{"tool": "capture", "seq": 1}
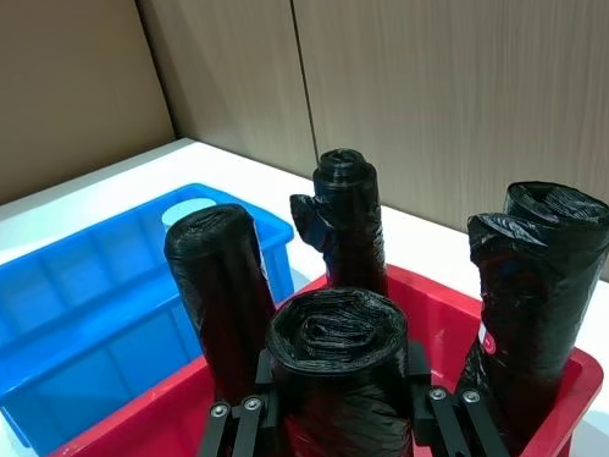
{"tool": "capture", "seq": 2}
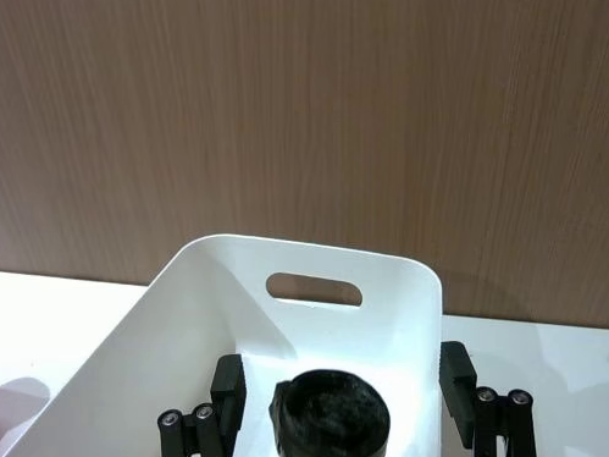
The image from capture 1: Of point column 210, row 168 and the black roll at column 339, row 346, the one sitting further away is point column 210, row 168.
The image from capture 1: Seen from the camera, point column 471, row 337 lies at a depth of 0.29 m.
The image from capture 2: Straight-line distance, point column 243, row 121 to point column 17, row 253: 0.31 m.
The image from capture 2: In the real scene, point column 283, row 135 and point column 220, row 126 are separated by 0.05 m, point to point.
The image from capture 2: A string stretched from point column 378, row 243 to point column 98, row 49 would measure 0.29 m.
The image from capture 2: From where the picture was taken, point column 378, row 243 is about 0.44 m away.
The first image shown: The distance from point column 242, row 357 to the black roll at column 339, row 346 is 0.12 m.
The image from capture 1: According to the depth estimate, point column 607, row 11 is 0.30 m from the camera.
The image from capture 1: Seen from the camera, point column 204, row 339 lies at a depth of 0.24 m.
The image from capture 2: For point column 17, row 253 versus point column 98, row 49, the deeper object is point column 17, row 253.
